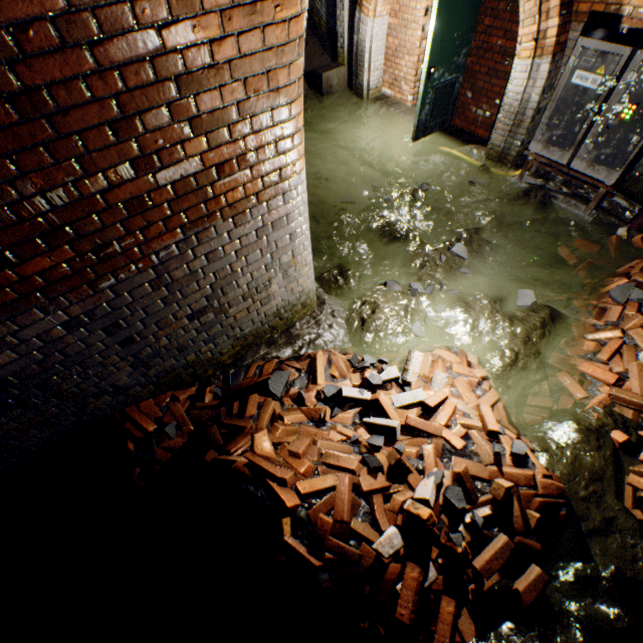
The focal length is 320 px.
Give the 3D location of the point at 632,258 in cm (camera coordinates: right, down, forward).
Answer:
(415, -84, 429)

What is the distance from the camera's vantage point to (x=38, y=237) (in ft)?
5.21

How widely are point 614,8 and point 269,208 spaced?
4.97 m

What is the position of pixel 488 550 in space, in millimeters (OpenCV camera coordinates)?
(1223, 1670, 2350)

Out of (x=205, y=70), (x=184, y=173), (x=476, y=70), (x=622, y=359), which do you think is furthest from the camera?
(x=476, y=70)

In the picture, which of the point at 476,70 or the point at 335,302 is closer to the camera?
the point at 335,302

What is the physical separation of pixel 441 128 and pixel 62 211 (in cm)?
671

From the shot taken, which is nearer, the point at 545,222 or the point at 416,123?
the point at 545,222

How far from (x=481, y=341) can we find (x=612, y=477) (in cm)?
158

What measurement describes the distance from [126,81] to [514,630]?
385 centimetres

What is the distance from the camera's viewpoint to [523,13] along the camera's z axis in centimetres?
420

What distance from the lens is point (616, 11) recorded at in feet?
12.4

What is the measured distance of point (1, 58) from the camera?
3.61 feet

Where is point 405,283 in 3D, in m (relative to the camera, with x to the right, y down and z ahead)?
(1.10, -0.49, 4.22)

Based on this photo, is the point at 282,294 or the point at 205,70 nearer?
the point at 205,70

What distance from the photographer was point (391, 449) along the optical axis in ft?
8.95

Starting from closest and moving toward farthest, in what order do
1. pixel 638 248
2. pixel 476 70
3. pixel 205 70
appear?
pixel 205 70 < pixel 638 248 < pixel 476 70

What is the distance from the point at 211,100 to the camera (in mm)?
1610

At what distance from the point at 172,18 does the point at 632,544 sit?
428 cm

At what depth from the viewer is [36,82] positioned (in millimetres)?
1198

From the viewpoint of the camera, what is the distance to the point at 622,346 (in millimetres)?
3340

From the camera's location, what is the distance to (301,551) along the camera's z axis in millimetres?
2109

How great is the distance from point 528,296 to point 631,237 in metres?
2.02
